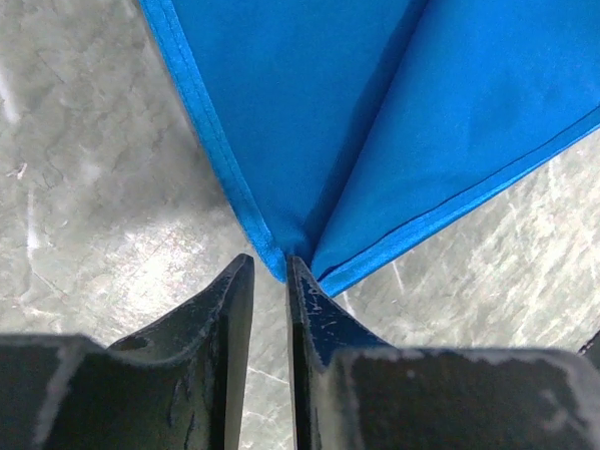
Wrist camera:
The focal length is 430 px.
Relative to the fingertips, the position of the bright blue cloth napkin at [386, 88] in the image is higher.
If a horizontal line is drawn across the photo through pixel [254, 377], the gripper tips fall above it.
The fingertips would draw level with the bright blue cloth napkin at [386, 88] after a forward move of 6.7 cm.
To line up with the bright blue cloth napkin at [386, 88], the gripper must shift right.
